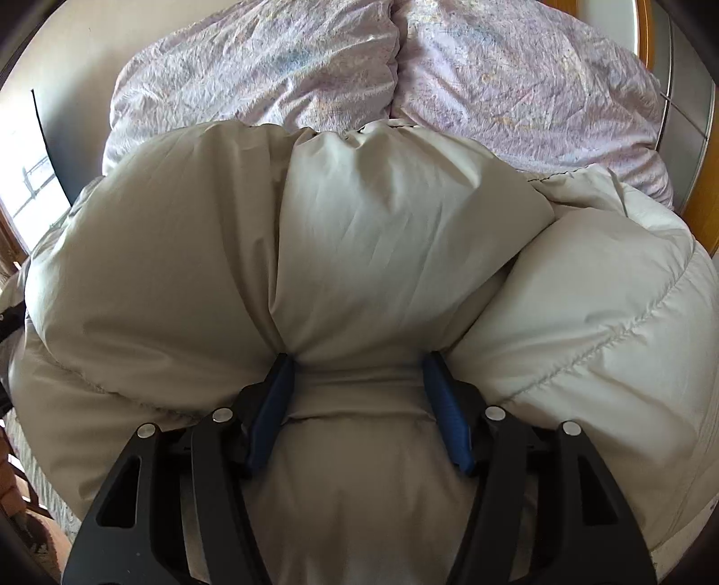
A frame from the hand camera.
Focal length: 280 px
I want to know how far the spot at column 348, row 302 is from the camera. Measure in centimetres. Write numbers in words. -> ten centimetres
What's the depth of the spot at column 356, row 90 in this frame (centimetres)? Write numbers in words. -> twenty-nine centimetres
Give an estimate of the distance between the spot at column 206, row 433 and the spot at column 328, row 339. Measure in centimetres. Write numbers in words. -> five centimetres
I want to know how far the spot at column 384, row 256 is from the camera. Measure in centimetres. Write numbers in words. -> nine centimetres
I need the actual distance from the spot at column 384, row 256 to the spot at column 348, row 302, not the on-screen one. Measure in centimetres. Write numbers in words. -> two centimetres
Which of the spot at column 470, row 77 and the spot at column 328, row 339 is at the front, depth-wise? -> the spot at column 328, row 339
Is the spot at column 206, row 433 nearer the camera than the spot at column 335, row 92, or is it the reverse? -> the spot at column 206, row 433
